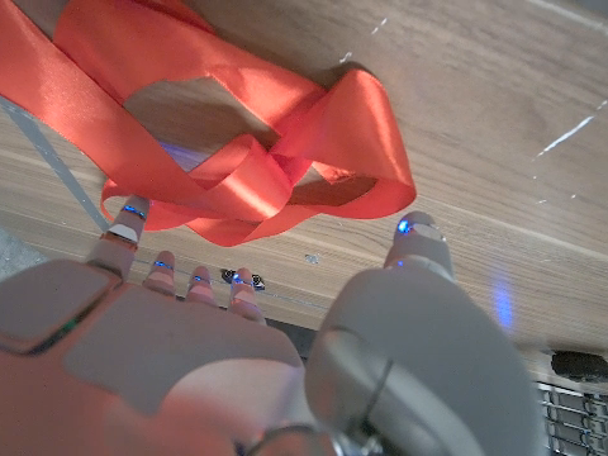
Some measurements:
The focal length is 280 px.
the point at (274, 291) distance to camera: 498 millimeters
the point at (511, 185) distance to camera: 190 millimeters
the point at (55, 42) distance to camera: 123 millimeters
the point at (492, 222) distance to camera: 227 millimeters
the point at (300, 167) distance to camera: 176 millimeters
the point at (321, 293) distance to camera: 458 millimeters
